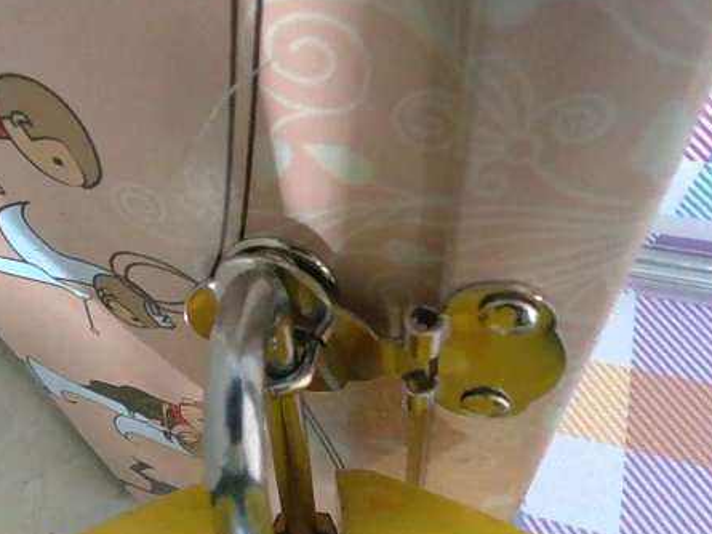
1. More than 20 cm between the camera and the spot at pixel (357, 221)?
no
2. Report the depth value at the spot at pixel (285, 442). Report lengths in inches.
It's 3 in away.
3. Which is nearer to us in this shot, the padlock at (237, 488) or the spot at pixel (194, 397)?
Closer: the padlock at (237, 488)
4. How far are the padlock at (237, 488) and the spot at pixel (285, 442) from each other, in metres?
Approximately 0.02 m.
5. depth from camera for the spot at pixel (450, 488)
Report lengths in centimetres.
11 cm or so.
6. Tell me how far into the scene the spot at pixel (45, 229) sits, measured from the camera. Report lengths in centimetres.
I'd say 8 cm.
